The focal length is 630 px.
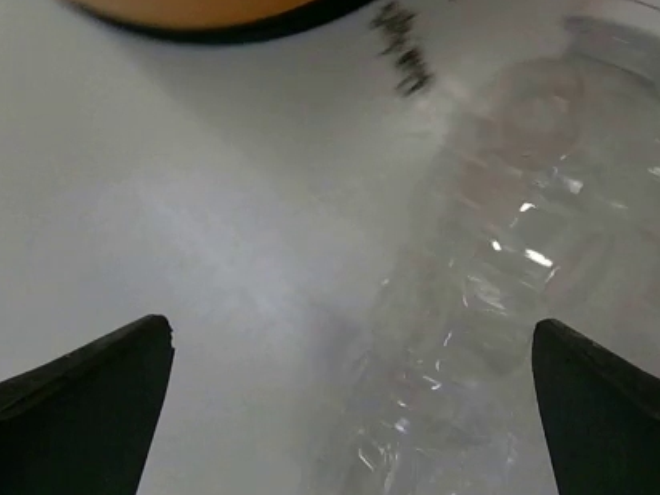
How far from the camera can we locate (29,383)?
104 millimetres

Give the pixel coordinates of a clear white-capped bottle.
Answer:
[519, 321]

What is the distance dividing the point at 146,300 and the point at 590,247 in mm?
160

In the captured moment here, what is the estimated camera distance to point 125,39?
0.750ft

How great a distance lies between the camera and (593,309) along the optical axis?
192 mm

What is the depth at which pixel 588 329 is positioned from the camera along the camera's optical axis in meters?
0.194

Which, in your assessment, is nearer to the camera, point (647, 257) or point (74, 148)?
point (647, 257)

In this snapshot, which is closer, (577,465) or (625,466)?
(625,466)

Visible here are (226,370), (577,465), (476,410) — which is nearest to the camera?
(577,465)

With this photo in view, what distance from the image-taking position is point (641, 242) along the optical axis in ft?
0.607

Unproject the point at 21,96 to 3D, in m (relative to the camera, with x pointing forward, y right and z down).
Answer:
(0.246, -0.117, -0.057)

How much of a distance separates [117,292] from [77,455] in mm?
144

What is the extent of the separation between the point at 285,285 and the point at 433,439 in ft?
0.243

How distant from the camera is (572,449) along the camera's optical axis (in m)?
0.115

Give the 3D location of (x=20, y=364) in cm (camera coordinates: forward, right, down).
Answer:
(26.5, -12.7, 4.8)

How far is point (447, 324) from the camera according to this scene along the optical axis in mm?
208

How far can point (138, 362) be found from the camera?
134mm

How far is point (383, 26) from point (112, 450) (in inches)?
5.78
